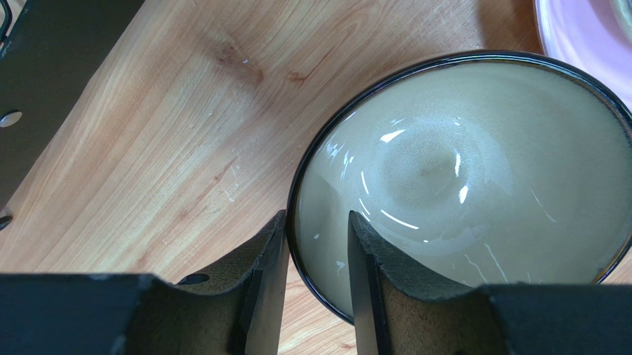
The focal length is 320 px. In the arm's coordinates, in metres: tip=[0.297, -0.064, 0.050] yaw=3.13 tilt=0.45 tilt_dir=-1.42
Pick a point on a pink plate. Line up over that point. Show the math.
Pink plate: pixel (582, 37)
Spot straight below the gripper: (318, 221)
Error right in the image: about 0.114 m
Error up in the image: about 0.079 m
Image right, in the arm's axes = (cos(yaw), sin(yaw)) = (cos(3.13), sin(3.13)) = (-1.000, 0.012)
Image up, in the arm's axes = (-sin(yaw), cos(yaw)) = (-0.012, -1.000)
Move = error right * image right + error up * image up = 0.114 * (-1.000, 0.012) + 0.079 * (-0.012, -1.000) = (-0.115, -0.078) m
New position = tip + move = (0.297, -0.064) + (-0.115, -0.078) = (0.182, -0.142) m
Distance to move = sqrt((-0.115)^2 + (-0.078)^2) = 0.139 m
Already lined up (within 0.02 m)? 0.139 >= 0.02, so no
